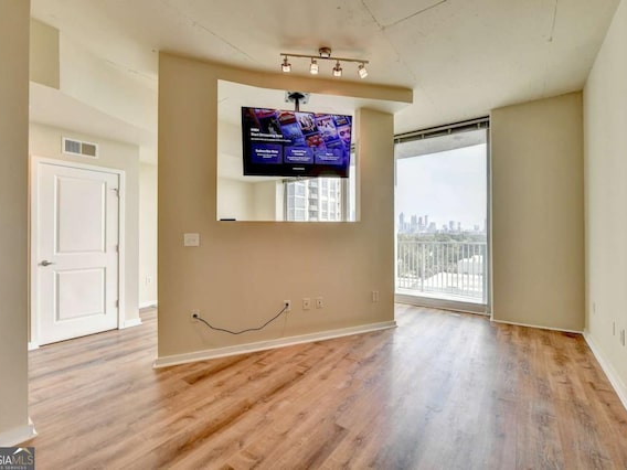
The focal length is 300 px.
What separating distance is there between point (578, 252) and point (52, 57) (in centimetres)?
560

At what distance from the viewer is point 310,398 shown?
216cm

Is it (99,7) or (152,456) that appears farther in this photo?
(99,7)

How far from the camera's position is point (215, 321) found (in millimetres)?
2968

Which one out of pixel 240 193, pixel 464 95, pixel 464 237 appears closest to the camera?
pixel 464 95

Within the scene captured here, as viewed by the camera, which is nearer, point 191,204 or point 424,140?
point 191,204

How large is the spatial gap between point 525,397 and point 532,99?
3.48m

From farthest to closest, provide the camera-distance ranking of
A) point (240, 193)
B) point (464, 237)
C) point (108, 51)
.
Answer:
point (240, 193) > point (464, 237) > point (108, 51)

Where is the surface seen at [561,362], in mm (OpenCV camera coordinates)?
(2274, 1169, 2715)

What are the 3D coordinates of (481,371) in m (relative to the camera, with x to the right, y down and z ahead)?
(1.46, 1.18, 2.57)

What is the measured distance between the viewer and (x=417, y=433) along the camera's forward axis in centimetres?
178

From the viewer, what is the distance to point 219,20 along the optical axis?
237 cm

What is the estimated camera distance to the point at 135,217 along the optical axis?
419 cm

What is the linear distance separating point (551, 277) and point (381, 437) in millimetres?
3217

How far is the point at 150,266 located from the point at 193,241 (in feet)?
9.15

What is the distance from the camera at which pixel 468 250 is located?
455 cm

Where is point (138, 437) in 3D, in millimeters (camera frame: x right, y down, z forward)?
(-1020, 1183, 1776)

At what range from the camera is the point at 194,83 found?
2877 millimetres

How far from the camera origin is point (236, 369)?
2678 mm

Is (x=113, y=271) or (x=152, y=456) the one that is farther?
(x=113, y=271)

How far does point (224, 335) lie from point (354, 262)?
1.67 m

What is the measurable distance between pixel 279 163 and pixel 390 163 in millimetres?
1531

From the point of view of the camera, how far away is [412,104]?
3.77m
